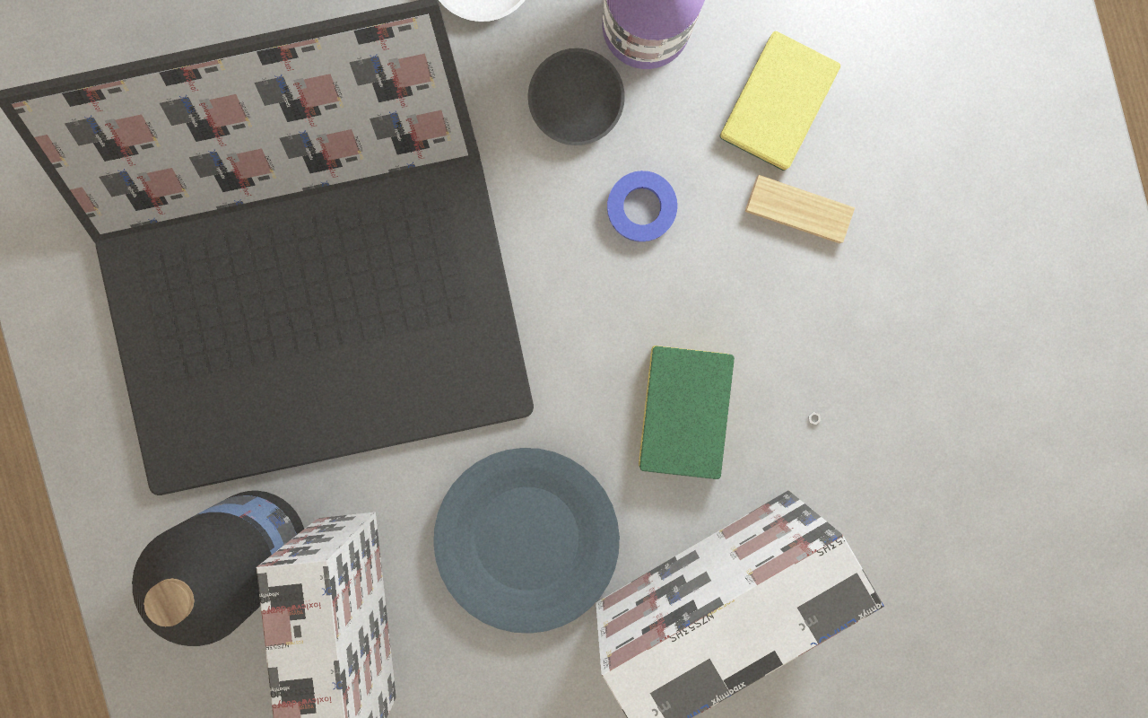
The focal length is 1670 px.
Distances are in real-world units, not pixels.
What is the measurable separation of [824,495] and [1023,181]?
318 millimetres

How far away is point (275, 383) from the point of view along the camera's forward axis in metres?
1.416

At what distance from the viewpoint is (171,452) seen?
1.418 meters

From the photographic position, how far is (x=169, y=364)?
55.70 inches

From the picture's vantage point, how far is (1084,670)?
1.435 meters

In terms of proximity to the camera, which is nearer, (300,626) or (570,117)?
(300,626)

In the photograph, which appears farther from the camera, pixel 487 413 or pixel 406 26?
pixel 487 413

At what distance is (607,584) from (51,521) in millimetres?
1193

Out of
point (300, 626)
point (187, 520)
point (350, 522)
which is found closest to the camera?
point (300, 626)

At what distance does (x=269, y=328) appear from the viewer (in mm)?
1415

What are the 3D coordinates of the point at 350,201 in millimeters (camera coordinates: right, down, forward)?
(-190, -133, 1412)

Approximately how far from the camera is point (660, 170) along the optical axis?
142.3 cm

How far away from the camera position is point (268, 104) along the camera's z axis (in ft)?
4.247

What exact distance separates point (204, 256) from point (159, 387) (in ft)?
0.387

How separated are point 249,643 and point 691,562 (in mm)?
389

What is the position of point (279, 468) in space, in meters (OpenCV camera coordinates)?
(-0.251, 0.094, 1.419)

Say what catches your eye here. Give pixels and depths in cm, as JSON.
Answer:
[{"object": "sponge", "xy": [686, 412], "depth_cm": 139.8}, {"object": "block", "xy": [799, 209], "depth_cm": 140.5}]

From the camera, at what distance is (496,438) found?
1.430m
